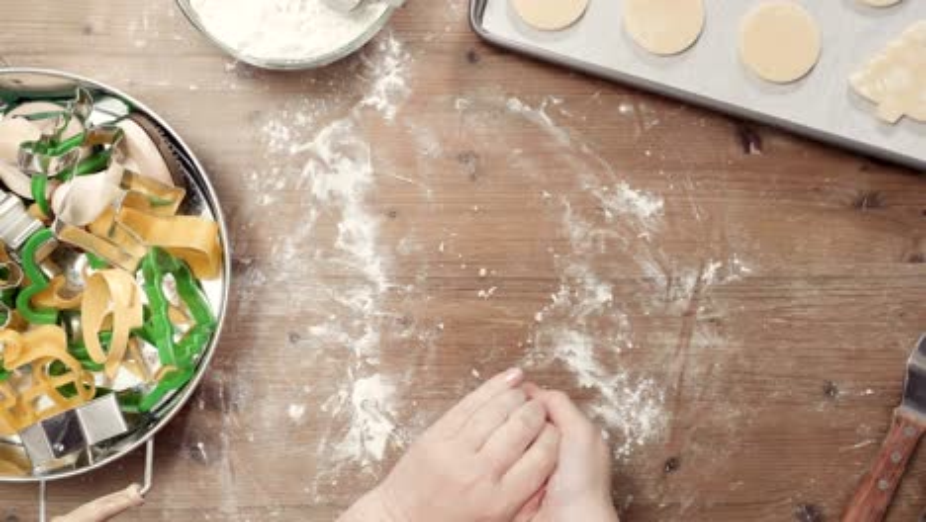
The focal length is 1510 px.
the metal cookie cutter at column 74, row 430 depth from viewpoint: 110.9 cm
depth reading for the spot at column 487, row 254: 116.7 cm
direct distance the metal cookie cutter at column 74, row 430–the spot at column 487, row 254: 33.6 cm
